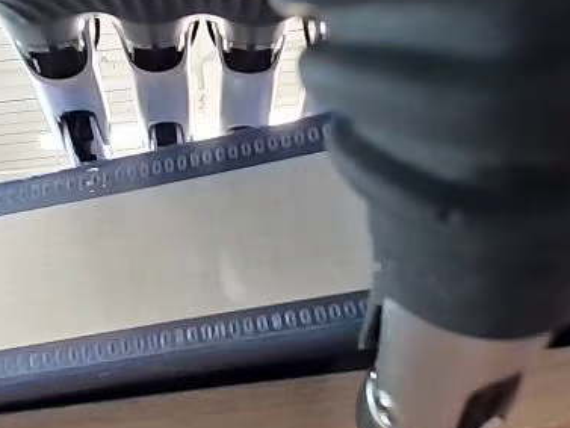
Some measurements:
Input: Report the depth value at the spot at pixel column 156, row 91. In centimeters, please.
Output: It's about 12.8cm away.
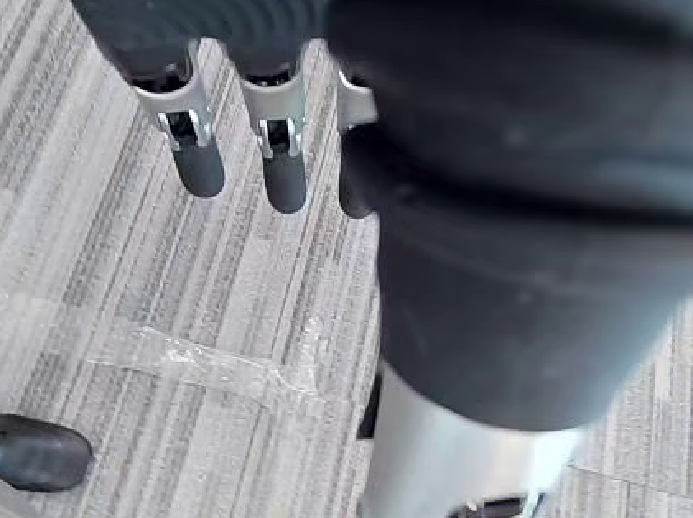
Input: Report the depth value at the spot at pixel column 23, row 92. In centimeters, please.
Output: It's about 59.2cm away.
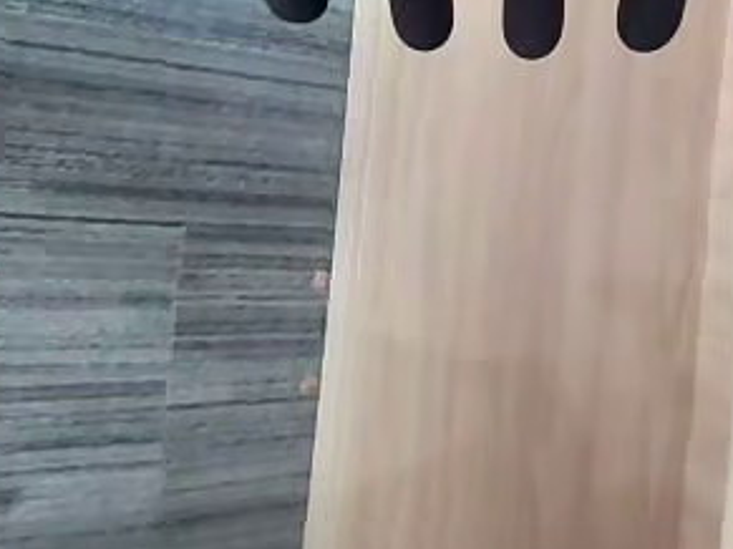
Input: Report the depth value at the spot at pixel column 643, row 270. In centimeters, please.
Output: It's about 67.6cm away.
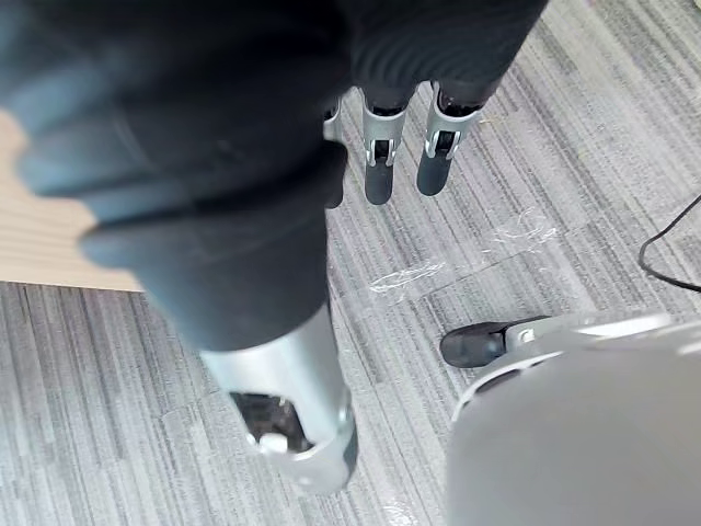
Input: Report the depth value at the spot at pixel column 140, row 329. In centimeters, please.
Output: It's about 81.2cm away.
